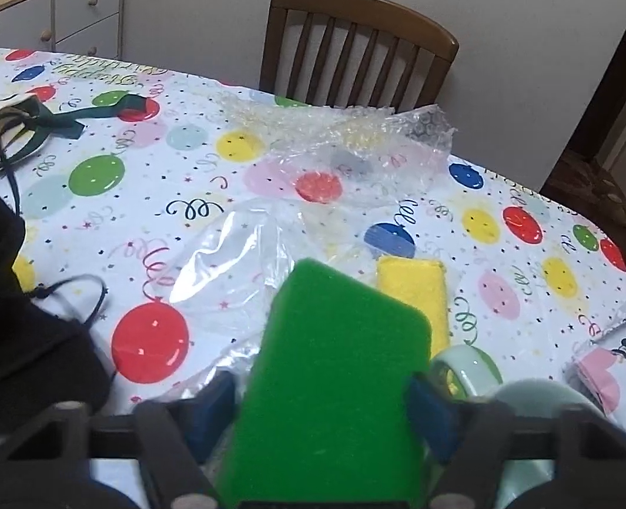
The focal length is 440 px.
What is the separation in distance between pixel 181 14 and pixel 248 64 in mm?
230

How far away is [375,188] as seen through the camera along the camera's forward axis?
13.52 inches

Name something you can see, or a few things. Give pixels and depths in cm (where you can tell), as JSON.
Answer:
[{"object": "green sponge", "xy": [335, 395], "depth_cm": 13.4}, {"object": "pale green cup", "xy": [529, 407]}, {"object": "wooden chair", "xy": [360, 7], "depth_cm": 87.1}, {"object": "yellow sponge", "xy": [412, 289], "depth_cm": 24.3}]

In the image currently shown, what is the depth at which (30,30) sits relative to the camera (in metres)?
0.65

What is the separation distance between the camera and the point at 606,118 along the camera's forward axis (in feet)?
7.37

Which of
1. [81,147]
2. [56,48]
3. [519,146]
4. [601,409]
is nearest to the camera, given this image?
[601,409]

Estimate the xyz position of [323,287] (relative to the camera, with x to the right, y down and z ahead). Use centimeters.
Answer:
(0.4, 1.2, 16.4)

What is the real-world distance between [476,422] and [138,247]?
22.3 cm

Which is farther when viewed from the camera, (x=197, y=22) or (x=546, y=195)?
(x=546, y=195)

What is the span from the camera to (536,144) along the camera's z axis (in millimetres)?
1036

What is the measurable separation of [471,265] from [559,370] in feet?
0.33

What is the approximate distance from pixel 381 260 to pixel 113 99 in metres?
0.30

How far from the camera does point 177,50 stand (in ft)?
3.41

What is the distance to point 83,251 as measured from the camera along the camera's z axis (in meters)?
0.24

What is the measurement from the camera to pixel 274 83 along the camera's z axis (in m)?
1.04

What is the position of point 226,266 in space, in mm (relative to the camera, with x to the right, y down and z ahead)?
(-52, 7, 256)

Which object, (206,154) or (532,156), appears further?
(532,156)

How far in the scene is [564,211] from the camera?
0.40 m
